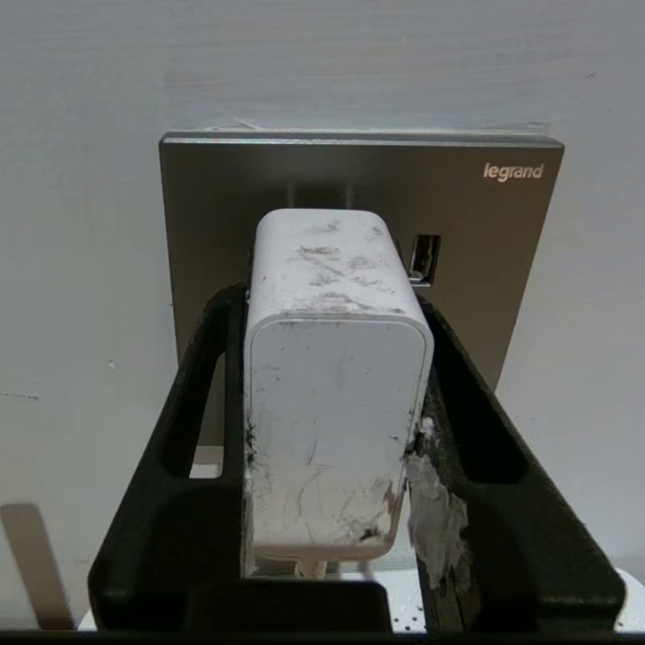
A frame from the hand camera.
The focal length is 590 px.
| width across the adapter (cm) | 3.0 |
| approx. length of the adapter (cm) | 7.1 |
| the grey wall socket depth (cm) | 14.1 |
